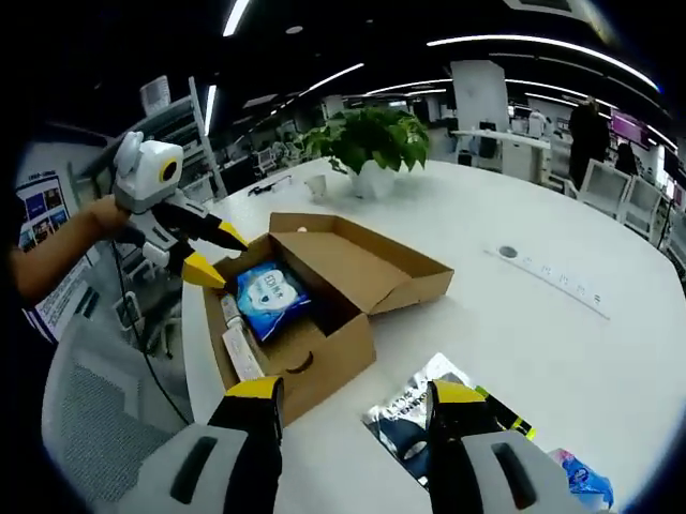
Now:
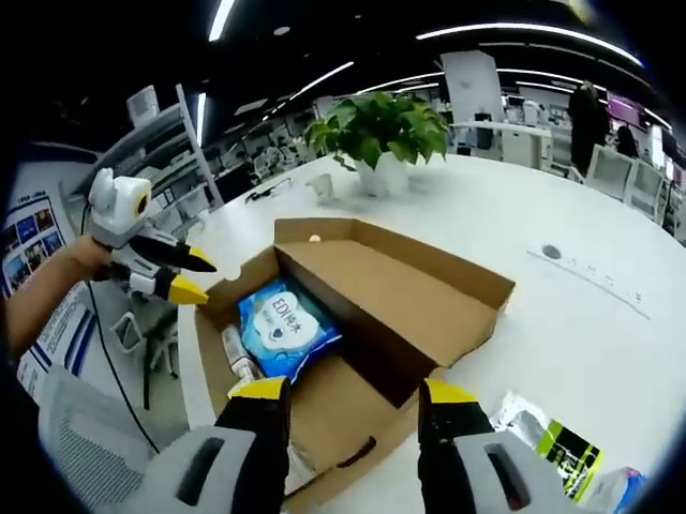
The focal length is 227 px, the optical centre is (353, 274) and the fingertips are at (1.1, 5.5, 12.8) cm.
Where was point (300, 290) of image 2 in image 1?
[286, 269]
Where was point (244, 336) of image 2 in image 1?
[239, 301]
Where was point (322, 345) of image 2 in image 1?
[295, 306]
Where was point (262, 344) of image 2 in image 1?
[252, 306]
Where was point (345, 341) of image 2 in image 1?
[314, 306]
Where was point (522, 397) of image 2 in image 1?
[450, 362]
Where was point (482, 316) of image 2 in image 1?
[419, 292]
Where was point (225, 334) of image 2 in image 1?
[224, 300]
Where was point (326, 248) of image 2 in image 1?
[310, 238]
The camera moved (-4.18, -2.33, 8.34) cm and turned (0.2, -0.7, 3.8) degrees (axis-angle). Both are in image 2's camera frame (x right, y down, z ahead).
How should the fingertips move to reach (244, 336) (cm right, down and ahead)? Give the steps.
Same point in image 1: (239, 301)
Lens distortion: too large to triangulate
Depth by eye ≈ 27.6 cm
Right of the camera ≈ -14.8 cm
Down from the camera ≈ 8.4 cm
Offset = (right, down, depth) − fingertips = (-14.8, 8.4, 27.6) − (1.1, 5.5, 12.8) = (-15.9, 2.9, 14.8) cm
Between the fingers? no
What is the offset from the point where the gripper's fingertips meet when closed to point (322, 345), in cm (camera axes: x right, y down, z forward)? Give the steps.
Same point in image 1: (295, 306)
Lens distortion: small
Without the rotation = (295, 306) rotated by (-0.2, 0.7, -3.8) degrees = (300, 310)
Shift in y = 310 − 345 = -35 px
Pixels from centre = 310 − 274 = 36 px
Depth = (focal length × move down − pixels from centre × move ahead) ÷ shift = (227 × (-2.33) − 36 × 8.34) ÷ (-35) = (-528.91 − 300.24) ÷ (-35) = -829.15 ÷ (-35) = 23.7 cm
Right of the camera ≈ -3.4 cm
Down from the camera ≈ 7.7 cm
Offset = (right, down, depth) − fingertips = (-3.4, 7.7, 23.7) − (1.1, 5.5, 12.8) = (-4.5, 2.2, 10.9) cm
Between the fingers? no
